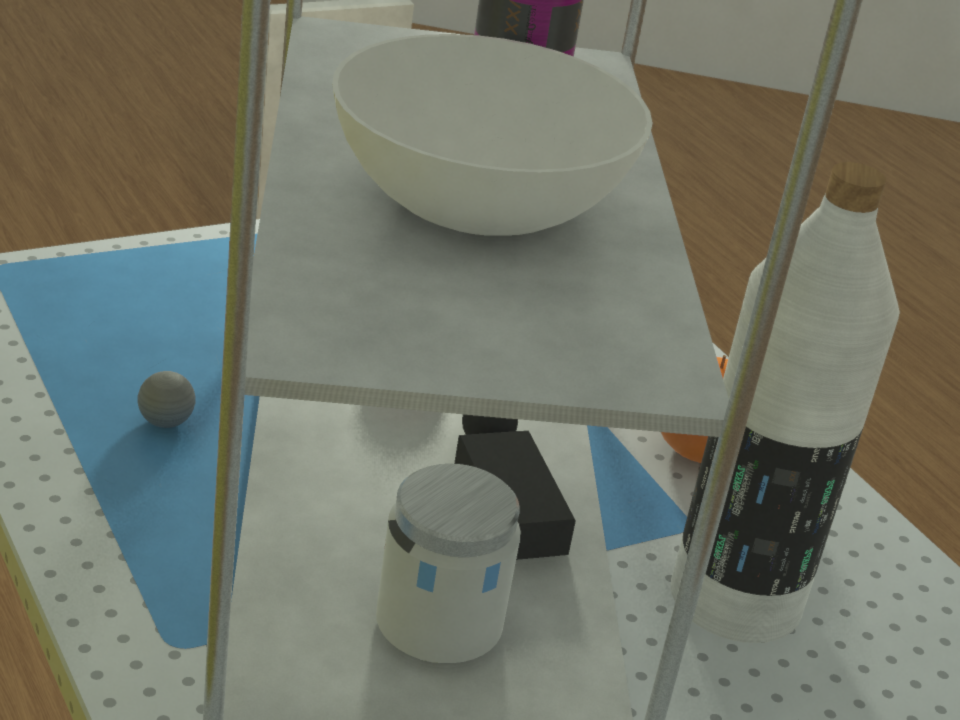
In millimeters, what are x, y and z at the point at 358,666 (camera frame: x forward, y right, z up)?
(943, -71, -180)

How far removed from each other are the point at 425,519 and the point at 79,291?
1.557ft

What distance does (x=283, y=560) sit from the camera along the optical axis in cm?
101.2

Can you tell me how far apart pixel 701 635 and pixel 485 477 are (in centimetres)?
18.8

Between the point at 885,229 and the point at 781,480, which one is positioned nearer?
the point at 781,480

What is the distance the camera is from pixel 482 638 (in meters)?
0.95

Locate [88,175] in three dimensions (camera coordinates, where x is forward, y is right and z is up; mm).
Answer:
(3172, -773, 364)

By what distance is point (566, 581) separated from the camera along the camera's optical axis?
3.386ft

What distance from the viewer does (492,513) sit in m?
0.92

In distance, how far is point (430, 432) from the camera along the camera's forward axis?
1149 mm

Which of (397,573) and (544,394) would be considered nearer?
(544,394)

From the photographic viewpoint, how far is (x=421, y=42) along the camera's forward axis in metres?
0.95

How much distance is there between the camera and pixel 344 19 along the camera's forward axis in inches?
100.92

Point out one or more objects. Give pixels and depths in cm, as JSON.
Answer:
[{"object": "bowl", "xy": [488, 126], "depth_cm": 97.0}, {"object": "ball", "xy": [166, 399], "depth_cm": 110.3}]

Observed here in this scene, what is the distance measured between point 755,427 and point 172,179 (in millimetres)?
2424

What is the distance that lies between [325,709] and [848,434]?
342 millimetres

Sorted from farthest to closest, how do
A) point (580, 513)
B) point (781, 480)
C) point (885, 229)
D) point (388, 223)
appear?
point (885, 229) > point (580, 513) > point (781, 480) > point (388, 223)

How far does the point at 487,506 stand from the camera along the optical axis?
36.48 inches
